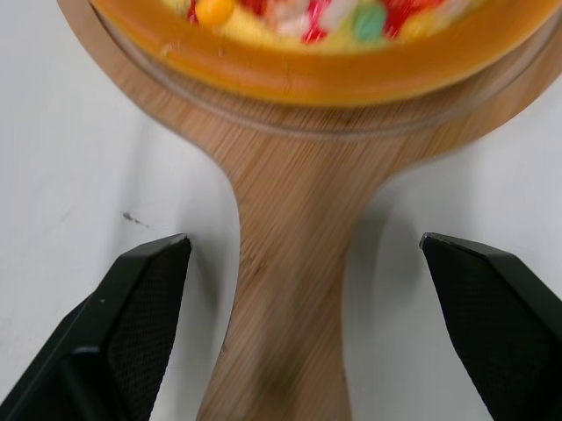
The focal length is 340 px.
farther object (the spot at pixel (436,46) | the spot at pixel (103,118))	the spot at pixel (103,118)
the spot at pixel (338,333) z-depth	3.8 in
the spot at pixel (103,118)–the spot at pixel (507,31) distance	4.8 in
